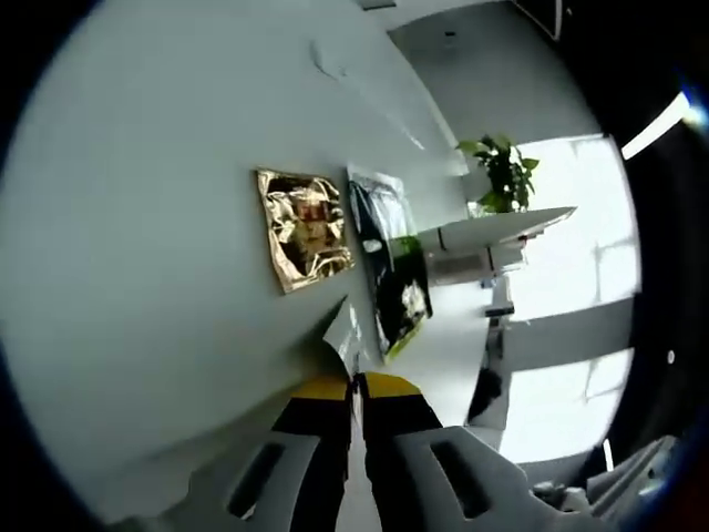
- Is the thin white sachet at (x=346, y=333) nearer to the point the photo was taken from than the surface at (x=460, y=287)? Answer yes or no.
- Yes.
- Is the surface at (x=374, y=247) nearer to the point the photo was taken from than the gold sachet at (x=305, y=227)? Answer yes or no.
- No.
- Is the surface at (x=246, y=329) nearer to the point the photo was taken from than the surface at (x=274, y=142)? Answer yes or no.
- Yes.
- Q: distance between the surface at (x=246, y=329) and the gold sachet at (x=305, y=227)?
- 0.060 m.
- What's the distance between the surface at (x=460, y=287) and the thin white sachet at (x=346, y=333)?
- 0.387 m.
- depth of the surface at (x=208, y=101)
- 0.079 m.
